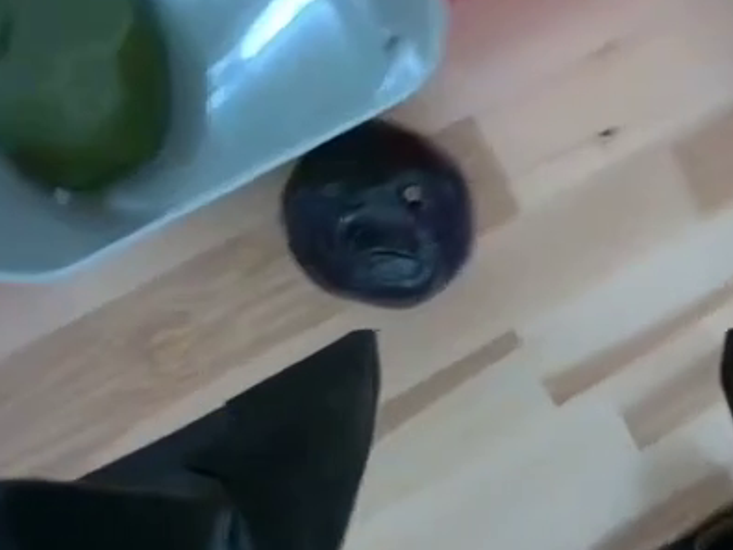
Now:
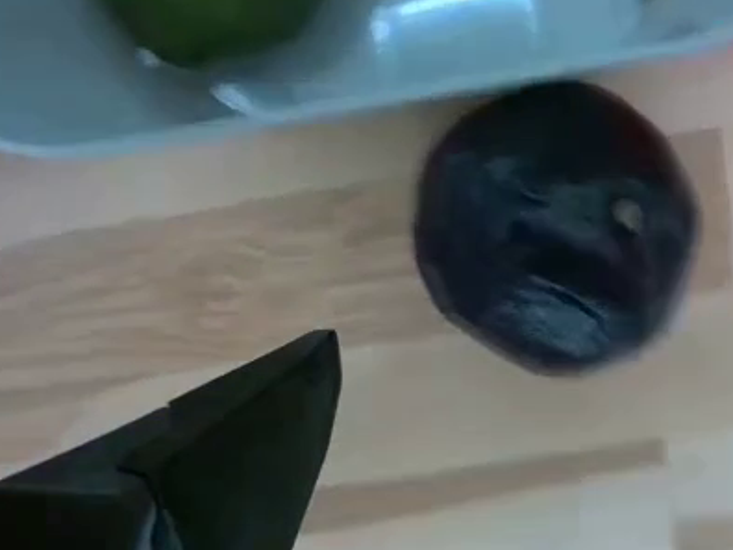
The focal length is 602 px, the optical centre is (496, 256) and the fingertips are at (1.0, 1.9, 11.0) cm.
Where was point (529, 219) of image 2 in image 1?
[356, 217]
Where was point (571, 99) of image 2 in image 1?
[362, 133]
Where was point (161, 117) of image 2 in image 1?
[87, 230]
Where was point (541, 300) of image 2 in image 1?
[378, 260]
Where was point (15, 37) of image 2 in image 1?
out of view
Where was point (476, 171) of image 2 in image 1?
[314, 198]
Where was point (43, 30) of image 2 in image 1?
out of view
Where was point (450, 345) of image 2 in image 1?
[347, 317]
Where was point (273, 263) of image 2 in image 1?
[198, 309]
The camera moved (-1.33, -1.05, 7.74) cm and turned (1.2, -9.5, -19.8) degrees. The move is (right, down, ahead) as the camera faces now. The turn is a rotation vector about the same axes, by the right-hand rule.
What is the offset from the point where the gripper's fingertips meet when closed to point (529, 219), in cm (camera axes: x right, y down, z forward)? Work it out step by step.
Match in image 1: (356, 217)
Lens distortion: small
Corrected for the turn = (356, 217) rotated by (-1.2, 9.5, 19.8) degrees = (475, 203)
Shift in x = 475 - 529 = -54 px
Pixels from centre = 475 - 496 = -21 px
Depth = (focal length * move right - pixels from centre * move ahead) / shift = (602 * (-1.33) - (-21) * 7.74) / (-54) = (-800.66 - (-162.54)) / (-54) = -638.12 / (-54) = 11.8 cm
Right of the camera = (x - centre x) * depth / focal length = (529 - 496) * 11.8 / 602 = 0.6 cm
Down from the camera = (y - centre y) * depth / focal length = (219 - 256) * 11.8 / 602 = -0.7 cm
Offset = (right, down, depth) - fingertips = (0.6, -0.7, 11.8) - (1.0, 1.9, 11.0) = (-0.4, -2.6, 0.8) cm
If I closed now, would that point be between the fingertips? no
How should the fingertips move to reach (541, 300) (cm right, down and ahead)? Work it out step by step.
Match in image 1: (378, 260)
Lens distortion: small
Corrected for the turn = (378, 260) rotated by (-1.2, 9.5, 19.8) degrees = (481, 250)
Shift in x = 481 - 541 = -60 px
Pixels from centre = 481 - 496 = -15 px
Depth = (focal length * move right - pixels from centre * move ahead) / shift = (602 * (-1.33) - (-15) * 7.74) / (-60) = (-800.66 - (-116.1)) / (-60) = -684.56 / (-60) = 11.4 cm
Right of the camera = (x - centre x) * depth / focal length = (541 - 496) * 11.4 / 602 = 0.9 cm
Down from the camera = (y - centre y) * depth / focal length = (300 - 256) * 11.4 / 602 = 0.8 cm
Offset = (right, down, depth) - fingertips = (0.9, 0.8, 11.4) - (1.0, 1.9, 11.0) = (-0.1, -1.1, 0.4) cm
If I closed now, would that point be between the fingertips? maybe
